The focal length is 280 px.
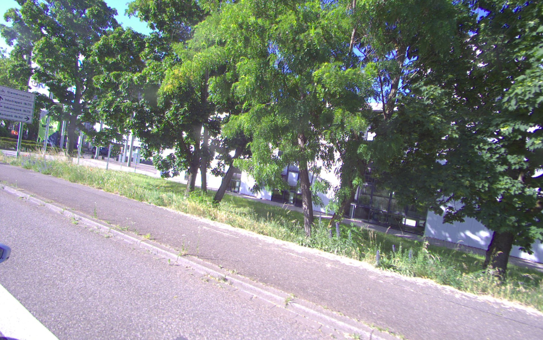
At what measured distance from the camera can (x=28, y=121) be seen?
17159 millimetres

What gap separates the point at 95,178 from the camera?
38.0 feet

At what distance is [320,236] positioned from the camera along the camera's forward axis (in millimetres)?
13347

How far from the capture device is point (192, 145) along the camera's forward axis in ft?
45.7

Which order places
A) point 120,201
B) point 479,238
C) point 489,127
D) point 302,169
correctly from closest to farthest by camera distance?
point 489,127 → point 302,169 → point 120,201 → point 479,238

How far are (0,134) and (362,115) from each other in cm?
6383

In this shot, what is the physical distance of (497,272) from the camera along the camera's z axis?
7.28m

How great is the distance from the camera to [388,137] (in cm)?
583

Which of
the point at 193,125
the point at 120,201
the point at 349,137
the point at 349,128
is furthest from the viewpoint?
the point at 193,125

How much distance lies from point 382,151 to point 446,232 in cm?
1501

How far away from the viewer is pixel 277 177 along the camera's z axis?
25.4ft

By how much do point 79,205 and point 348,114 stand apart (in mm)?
7031

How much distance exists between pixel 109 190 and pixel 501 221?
38.9ft

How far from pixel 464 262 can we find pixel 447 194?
9529 mm

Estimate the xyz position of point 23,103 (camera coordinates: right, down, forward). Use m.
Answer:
(-15.10, -4.28, 16.87)

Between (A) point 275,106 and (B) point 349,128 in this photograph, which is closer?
(B) point 349,128

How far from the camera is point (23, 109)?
16912 millimetres

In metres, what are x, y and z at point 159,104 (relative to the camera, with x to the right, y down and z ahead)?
(-3.78, -2.36, 9.37)

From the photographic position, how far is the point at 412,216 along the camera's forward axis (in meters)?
22.5

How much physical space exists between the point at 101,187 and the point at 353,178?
9807mm

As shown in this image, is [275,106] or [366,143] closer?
[275,106]

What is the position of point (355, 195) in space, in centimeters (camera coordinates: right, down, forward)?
(244, 51, 821)

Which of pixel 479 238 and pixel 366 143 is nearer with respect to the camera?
pixel 366 143
